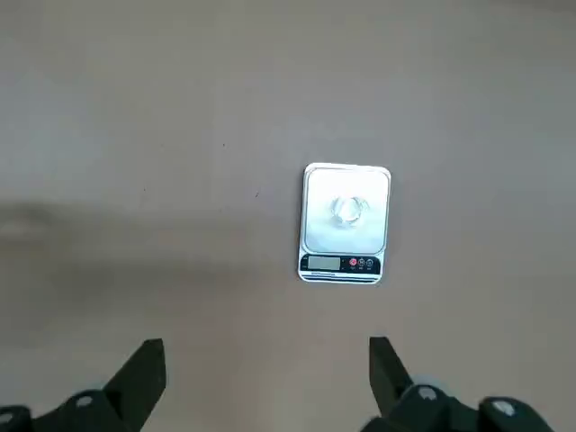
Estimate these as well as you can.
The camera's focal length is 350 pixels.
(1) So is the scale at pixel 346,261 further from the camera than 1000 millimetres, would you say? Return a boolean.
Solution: False
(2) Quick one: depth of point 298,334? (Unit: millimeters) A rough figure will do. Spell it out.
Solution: Six hundred twenty-three millimetres
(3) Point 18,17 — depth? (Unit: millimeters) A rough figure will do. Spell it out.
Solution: Five hundred fifty-four millimetres
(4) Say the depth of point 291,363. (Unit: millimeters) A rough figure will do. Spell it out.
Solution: Six hundred twenty-eight millimetres
